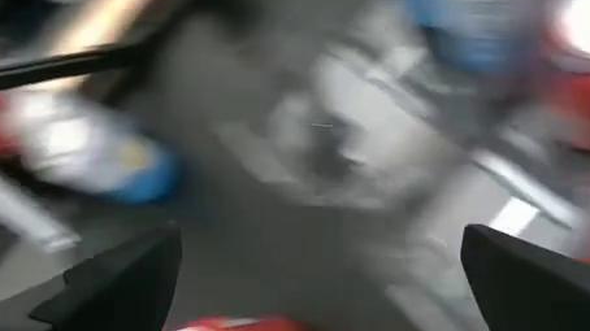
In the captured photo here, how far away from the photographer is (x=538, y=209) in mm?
307

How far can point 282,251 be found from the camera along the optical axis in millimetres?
388

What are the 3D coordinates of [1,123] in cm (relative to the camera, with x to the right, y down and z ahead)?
(-37.8, -5.4, 52.6)

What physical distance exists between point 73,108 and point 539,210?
414mm

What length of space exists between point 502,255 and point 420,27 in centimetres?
31.1

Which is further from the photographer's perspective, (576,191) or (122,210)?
(122,210)

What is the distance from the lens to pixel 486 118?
34.0 cm

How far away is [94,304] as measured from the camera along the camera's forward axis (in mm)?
65

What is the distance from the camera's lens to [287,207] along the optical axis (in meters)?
0.399

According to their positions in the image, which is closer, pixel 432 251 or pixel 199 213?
pixel 432 251

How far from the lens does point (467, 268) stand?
108mm

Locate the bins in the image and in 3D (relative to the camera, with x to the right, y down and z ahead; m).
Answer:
(465, 214), at (0.131, 0.038, 0.328)

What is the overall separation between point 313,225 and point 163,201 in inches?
7.38

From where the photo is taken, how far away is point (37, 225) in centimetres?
52.7

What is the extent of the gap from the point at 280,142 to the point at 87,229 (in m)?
0.277

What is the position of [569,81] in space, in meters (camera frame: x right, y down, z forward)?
(0.144, -0.044, 0.224)

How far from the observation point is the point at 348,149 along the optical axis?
1.269 ft
